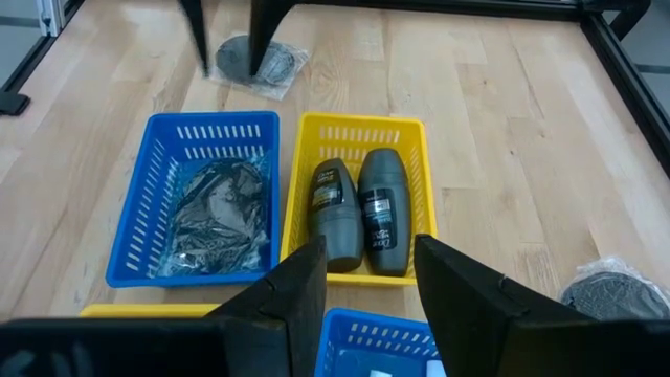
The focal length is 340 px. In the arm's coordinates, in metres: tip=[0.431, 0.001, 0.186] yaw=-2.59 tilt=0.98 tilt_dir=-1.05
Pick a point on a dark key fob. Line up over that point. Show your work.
Dark key fob: at (15, 101)
Where the gripper would land: (343, 352)
Gap right in the image ≈ -0.350 m
Gap up in the image ≈ 0.239 m
Image right, in the arm's axes = (cos(yaw), sin(yaw)) = (cos(-2.59), sin(-2.59)) = (-0.852, -0.524)
Image up, in the arm's axes = (-sin(yaw), cos(yaw)) = (0.524, -0.852)
Move = gap right · image right + gap up · image up = -0.350 · (-0.852, -0.524) + 0.239 · (0.524, -0.852) = (0.423, -0.020) m
New position = tip + move = (0.431, 0.001) + (0.423, -0.020) = (0.854, -0.019) m
Length of the move = √(0.423² + (-0.020)²) = 0.423 m
Already lined up (within 0.02 m)? 0.423 ≥ 0.02, so no
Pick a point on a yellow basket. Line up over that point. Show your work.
Yellow basket: at (336, 135)
Where the gripper would land: (343, 352)
Gap right in the image ≈ -0.007 m
Gap up in the image ≈ 0.179 m
Image right, in the arm's axes = (cos(yaw), sin(yaw)) = (cos(-2.59), sin(-2.59)) = (-0.852, -0.524)
Image up, in the arm's axes = (-sin(yaw), cos(yaw)) = (0.524, -0.852)
Move = gap right · image right + gap up · image up = -0.007 · (-0.852, -0.524) + 0.179 · (0.524, -0.852) = (0.100, -0.149) m
New position = tip + move = (0.431, 0.001) + (0.100, -0.149) = (0.531, -0.148) m
Length of the move = √(0.100² + (-0.149)²) = 0.179 m
Already lined up (within 0.02 m)? 0.179 ≥ 0.02, so no
